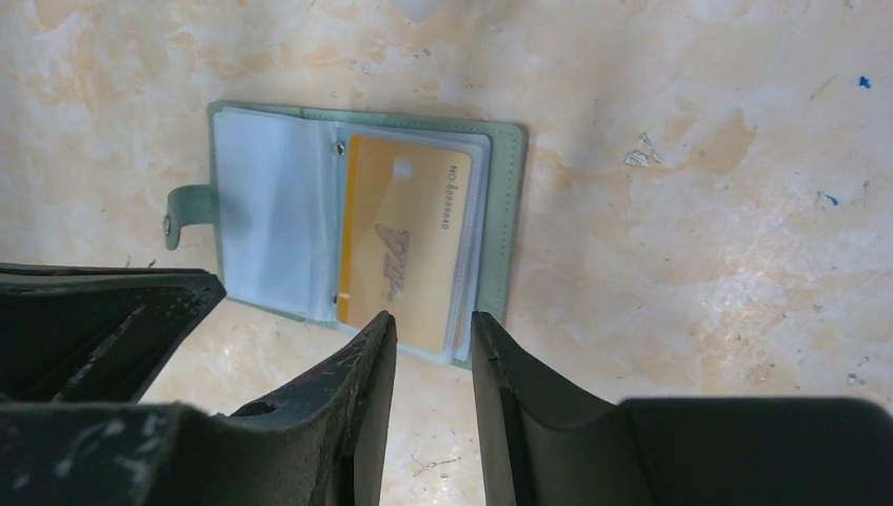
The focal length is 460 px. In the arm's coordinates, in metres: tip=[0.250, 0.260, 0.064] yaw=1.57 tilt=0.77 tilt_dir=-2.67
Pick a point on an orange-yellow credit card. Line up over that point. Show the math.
Orange-yellow credit card: pixel (408, 178)
Where the gripper would land: (482, 284)
Error right in the image ~ -0.032 m
Error up in the image ~ 0.044 m
Image right, in the arm's axes = (cos(yaw), sin(yaw)) = (cos(1.57), sin(1.57)) = (0.001, 1.000)
Image up, in the arm's axes = (-sin(yaw), cos(yaw)) = (-1.000, 0.001)
Move = error right * image right + error up * image up = -0.032 * (0.001, 1.000) + 0.044 * (-1.000, 0.001) = (-0.044, -0.032) m
New position = tip + move = (0.250, 0.260) + (-0.044, -0.032) = (0.206, 0.228) m
Length of the move = sqrt((-0.044)**2 + (-0.032)**2) = 0.054 m
Lined up before the move (within 0.02 m)? 0.054 >= 0.02, so no
